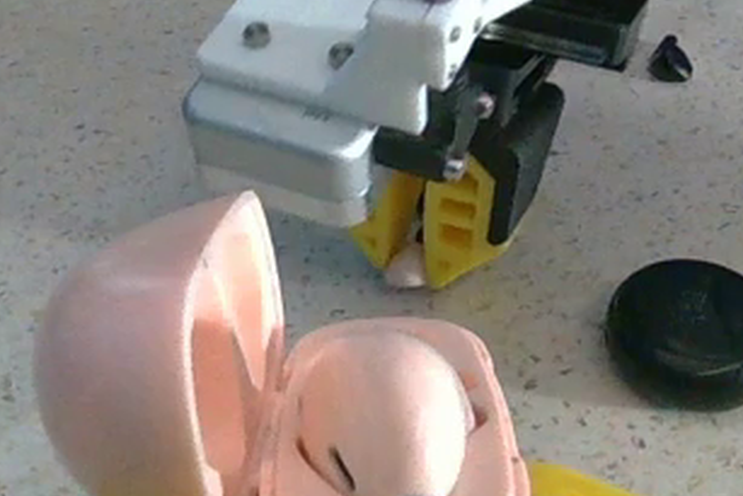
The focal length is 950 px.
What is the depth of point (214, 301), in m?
0.078
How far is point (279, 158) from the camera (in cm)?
19.2
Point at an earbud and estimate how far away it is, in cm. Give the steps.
Position in the image: (383, 402)
Opposite edges: (301, 422), (473, 422)
Size in the image = 473 - 301 = 172 px
Physical size ~ 1.3 cm
Depth = focal length * physical size / size in the image = 950 * 1.3 / 172 = 7.2 cm
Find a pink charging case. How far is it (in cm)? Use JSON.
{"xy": [170, 381], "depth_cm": 6.2}
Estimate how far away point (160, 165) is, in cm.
36.5
